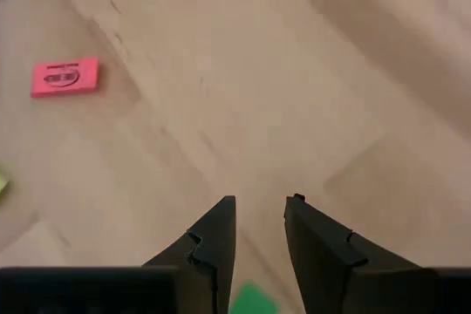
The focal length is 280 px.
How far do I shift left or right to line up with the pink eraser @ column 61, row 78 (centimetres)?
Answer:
Just about 11.9 cm to the left.
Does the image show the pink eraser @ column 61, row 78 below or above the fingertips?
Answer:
The pink eraser @ column 61, row 78 appears above the fingertips in the image.
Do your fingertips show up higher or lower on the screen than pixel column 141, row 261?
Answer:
In the photo, the fingertips appear higher than pixel column 141, row 261.
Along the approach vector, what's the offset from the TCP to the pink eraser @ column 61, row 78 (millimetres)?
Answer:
84 mm along the approach axis.
